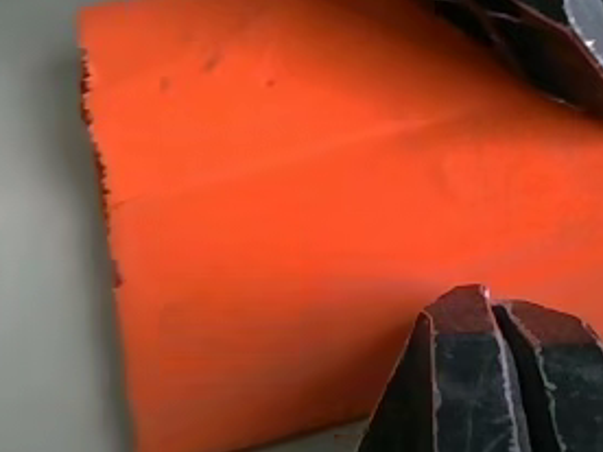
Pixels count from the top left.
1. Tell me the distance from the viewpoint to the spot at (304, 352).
Around 0.107 m.
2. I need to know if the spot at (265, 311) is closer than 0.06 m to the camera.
No.
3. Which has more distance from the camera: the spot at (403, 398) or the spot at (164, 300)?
The spot at (164, 300).
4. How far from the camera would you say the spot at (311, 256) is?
Around 0.114 m.
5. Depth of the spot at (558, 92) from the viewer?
Around 0.120 m.
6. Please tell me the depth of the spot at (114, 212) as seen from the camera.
Around 0.121 m.
